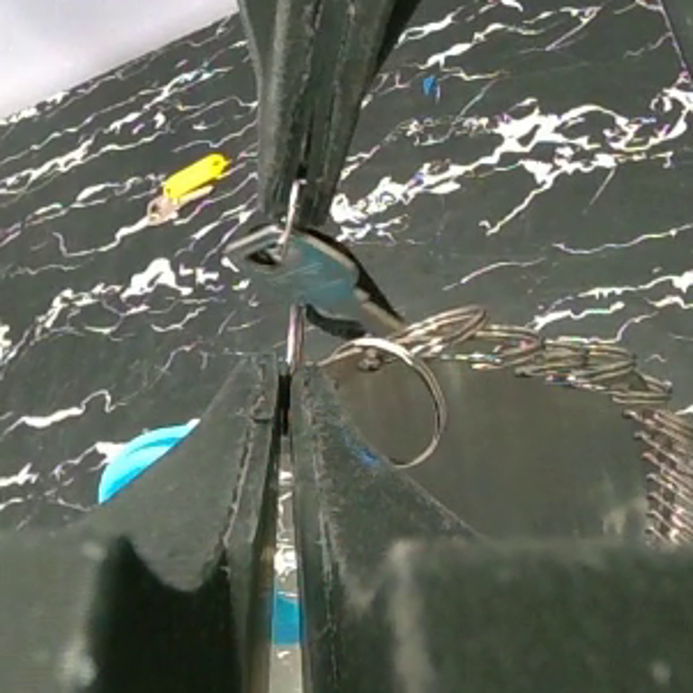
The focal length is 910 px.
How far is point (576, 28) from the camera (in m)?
0.55
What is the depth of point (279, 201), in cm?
15.4
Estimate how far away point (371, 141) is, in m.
0.58
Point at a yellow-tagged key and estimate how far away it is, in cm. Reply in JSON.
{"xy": [199, 176], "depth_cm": 64.0}
